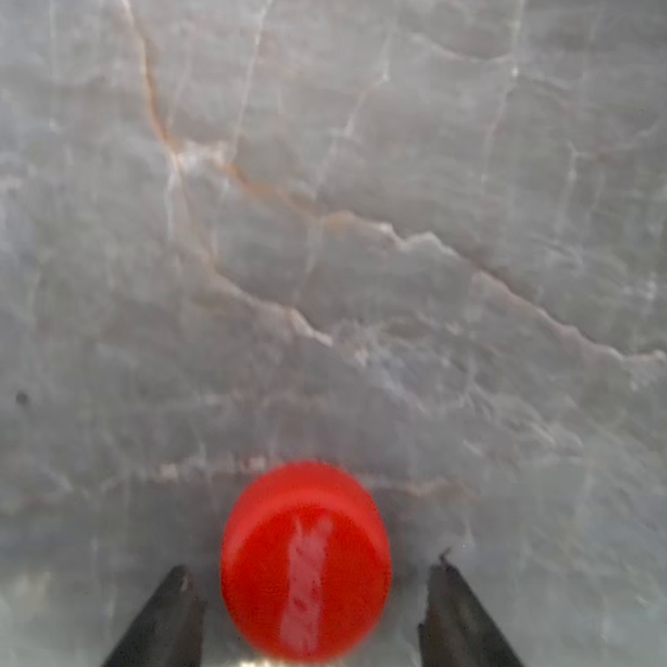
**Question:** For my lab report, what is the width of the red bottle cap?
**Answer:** Around 1.1 inches, I'd say.

